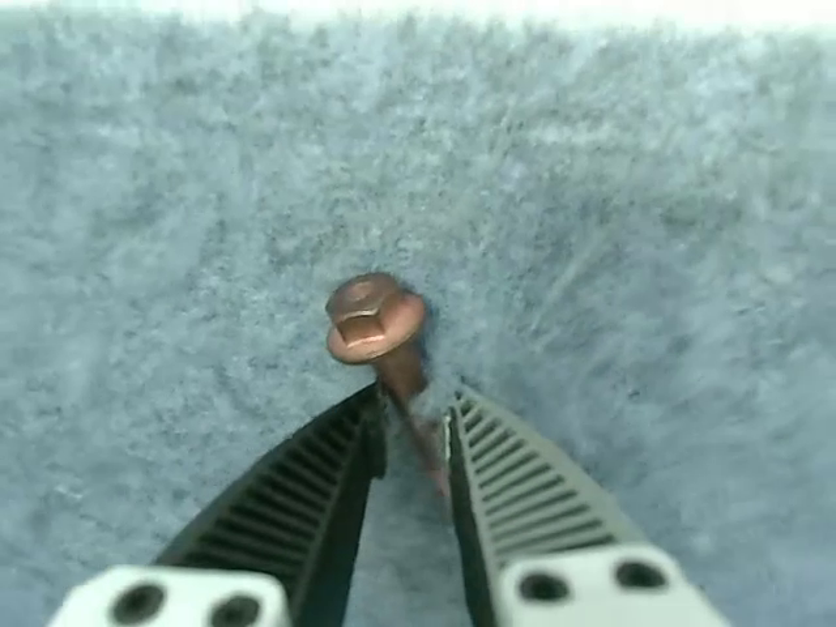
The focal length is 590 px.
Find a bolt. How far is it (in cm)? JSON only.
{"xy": [375, 316], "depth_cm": 11.0}
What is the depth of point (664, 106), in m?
0.10
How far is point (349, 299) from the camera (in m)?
0.11
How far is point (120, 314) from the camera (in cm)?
12.3
